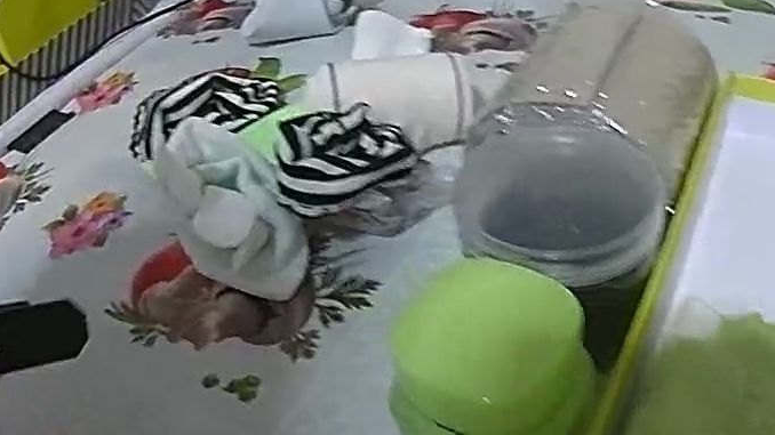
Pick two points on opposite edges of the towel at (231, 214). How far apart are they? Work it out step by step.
Actual span ≈ 8.2 cm
Opposite edges: (184, 121), (274, 300)
Span in the image = √((274 − 184)² + (300 − 121)²) = 200 px
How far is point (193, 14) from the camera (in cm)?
56.0
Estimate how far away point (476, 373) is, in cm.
17.5
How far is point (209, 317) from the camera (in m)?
0.292
